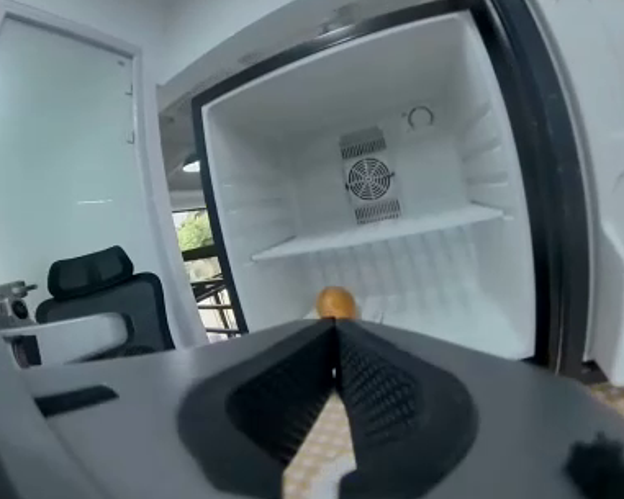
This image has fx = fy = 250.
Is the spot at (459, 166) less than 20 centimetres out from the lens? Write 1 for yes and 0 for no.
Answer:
0
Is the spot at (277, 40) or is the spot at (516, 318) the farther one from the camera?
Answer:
The spot at (277, 40).
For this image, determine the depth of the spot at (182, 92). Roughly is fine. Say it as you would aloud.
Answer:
One hundred fifty centimetres.
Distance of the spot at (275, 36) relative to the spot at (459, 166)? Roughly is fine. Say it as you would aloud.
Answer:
One hundred forty-four centimetres.
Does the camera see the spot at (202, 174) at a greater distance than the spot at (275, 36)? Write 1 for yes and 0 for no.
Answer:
0
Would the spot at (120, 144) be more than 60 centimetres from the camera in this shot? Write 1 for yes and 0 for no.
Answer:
1
